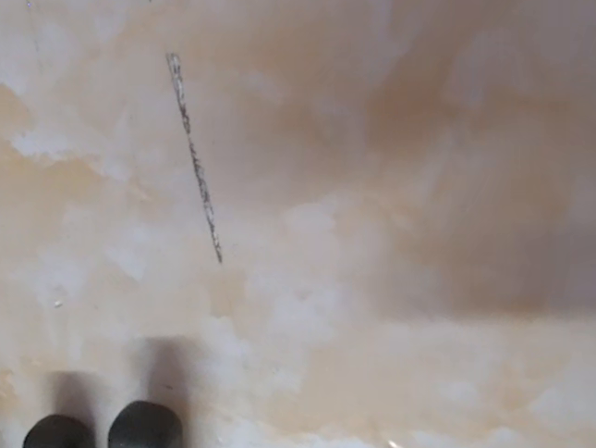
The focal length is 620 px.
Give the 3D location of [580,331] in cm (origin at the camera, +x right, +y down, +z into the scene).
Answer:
(5.0, 1.9, 12.4)

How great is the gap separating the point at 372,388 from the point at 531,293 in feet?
0.116

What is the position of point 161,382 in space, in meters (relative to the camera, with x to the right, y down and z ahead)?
(-0.034, 0.037, 0.147)

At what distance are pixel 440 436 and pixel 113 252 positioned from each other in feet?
0.268

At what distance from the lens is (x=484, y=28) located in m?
0.119

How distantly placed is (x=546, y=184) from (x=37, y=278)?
0.115 metres

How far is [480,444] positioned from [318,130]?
6.8 cm

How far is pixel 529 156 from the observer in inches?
4.75

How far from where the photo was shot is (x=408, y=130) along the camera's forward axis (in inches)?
4.90

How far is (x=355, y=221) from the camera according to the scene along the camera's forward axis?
130 millimetres

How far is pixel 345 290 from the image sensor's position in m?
0.133

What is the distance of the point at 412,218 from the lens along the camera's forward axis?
0.416 feet

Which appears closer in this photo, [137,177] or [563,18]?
[563,18]

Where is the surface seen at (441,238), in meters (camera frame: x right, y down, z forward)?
(0.026, 0.003, 0.127)

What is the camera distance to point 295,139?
129 mm

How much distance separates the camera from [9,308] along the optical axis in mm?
154

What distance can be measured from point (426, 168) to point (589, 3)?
0.114ft

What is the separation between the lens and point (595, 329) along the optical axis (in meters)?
0.123
